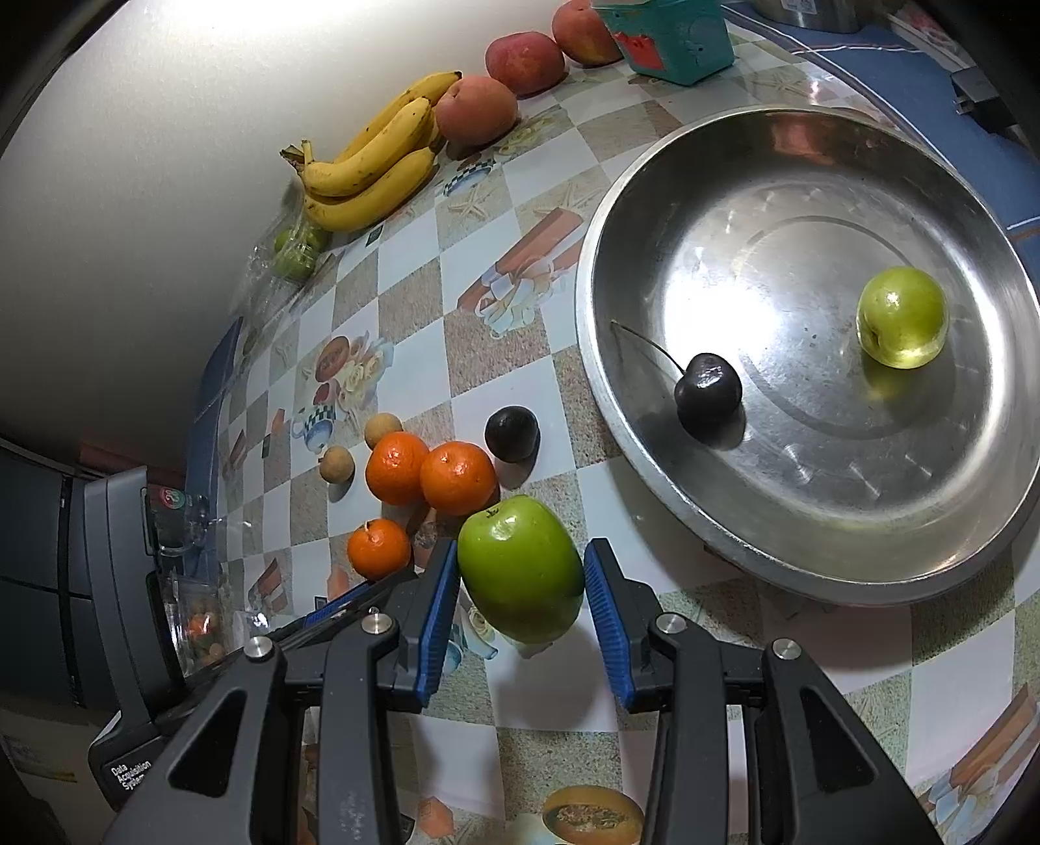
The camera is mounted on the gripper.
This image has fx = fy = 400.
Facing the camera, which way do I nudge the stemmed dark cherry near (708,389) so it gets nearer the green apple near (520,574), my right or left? right
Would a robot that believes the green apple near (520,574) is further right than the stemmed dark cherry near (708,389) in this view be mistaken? yes
